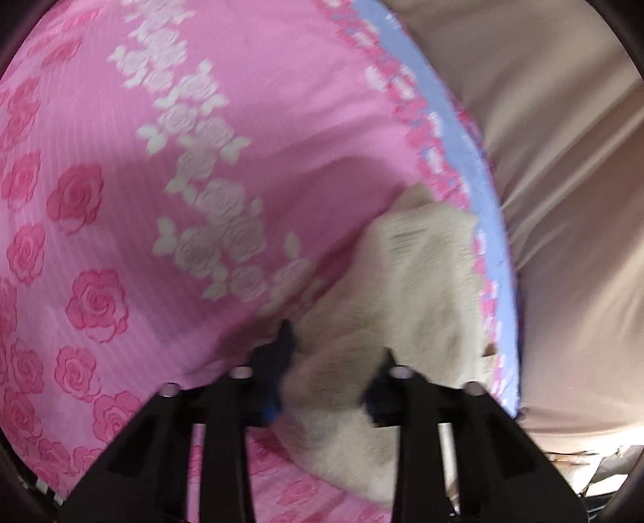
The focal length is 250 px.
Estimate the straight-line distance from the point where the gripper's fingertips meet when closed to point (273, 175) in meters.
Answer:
0.093

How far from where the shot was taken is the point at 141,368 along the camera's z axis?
88mm

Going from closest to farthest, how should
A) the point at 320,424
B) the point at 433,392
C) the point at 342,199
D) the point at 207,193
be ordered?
1. the point at 433,392
2. the point at 320,424
3. the point at 207,193
4. the point at 342,199

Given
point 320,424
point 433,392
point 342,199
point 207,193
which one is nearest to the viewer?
point 433,392

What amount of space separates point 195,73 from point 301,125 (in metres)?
0.086

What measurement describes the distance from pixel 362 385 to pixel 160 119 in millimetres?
172

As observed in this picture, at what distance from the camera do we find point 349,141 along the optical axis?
0.575 feet

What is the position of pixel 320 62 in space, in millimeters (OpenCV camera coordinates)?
(-1, -185, 169)

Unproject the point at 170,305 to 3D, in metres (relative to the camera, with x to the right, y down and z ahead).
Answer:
(-0.071, 0.019, 0.100)

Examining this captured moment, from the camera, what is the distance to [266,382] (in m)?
0.077

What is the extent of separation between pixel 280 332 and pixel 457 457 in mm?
88

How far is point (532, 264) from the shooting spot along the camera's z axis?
0.438 m

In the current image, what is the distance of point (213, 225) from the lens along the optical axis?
11.5cm

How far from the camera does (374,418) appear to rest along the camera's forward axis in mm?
72

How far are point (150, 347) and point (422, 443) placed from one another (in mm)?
116

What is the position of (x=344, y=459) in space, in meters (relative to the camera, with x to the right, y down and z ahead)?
(0.012, 0.102, 0.100)

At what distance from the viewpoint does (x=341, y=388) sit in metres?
0.090

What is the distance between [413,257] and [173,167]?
155mm

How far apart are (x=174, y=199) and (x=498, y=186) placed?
613mm

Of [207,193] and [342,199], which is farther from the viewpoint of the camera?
[342,199]

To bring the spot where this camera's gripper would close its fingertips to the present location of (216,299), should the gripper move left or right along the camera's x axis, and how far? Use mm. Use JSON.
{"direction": "left", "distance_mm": 52}

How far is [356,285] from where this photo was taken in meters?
0.126

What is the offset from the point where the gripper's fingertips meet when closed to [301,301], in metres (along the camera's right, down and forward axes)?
(-0.011, -0.015, 0.010)

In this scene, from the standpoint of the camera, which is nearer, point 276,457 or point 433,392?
point 433,392

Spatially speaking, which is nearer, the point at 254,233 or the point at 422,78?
the point at 254,233

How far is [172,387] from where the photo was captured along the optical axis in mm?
67

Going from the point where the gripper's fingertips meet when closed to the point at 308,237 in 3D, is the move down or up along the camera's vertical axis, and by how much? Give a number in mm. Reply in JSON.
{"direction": "up", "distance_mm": 52}
